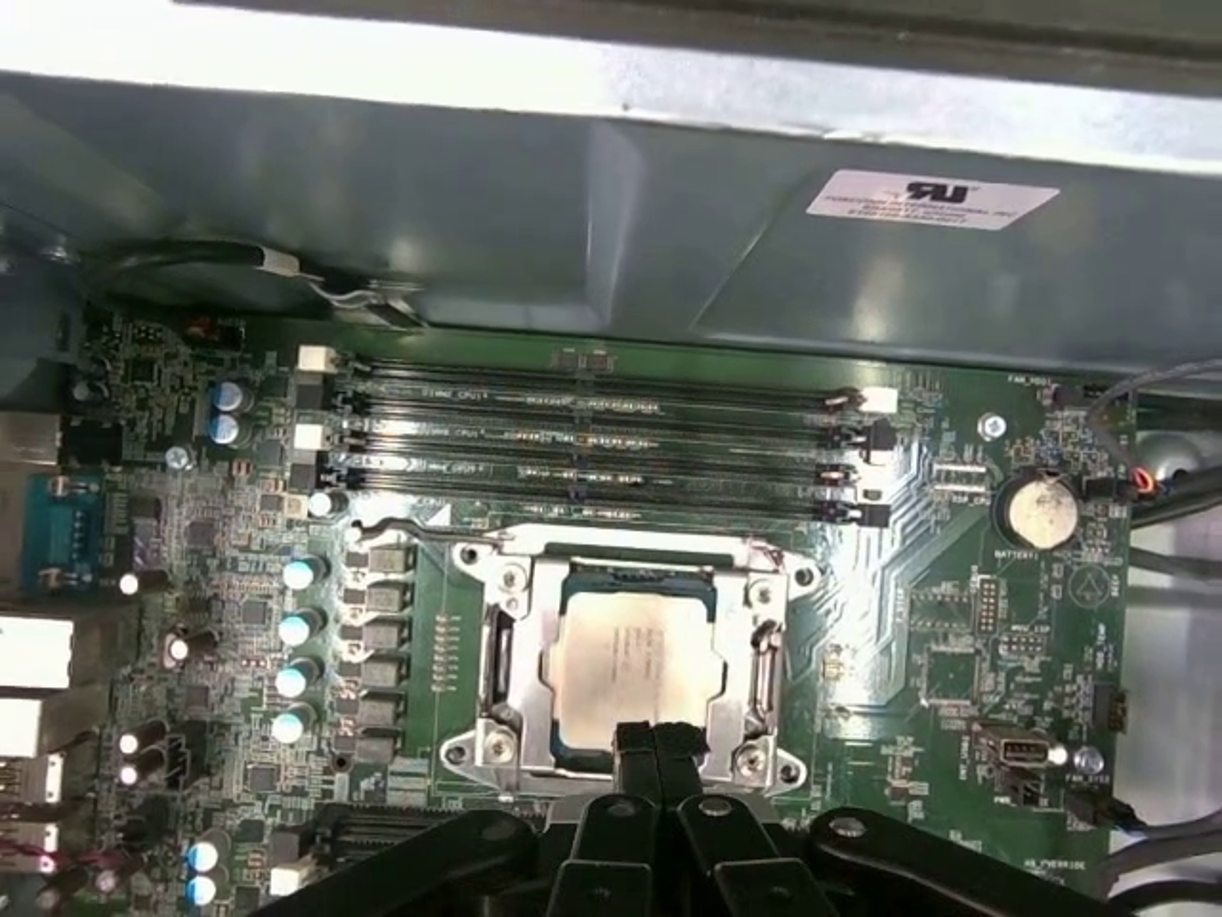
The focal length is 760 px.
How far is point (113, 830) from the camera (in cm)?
20.5
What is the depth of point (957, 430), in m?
0.217
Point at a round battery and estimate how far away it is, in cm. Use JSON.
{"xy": [1041, 509], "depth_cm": 21.2}
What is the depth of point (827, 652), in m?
0.215
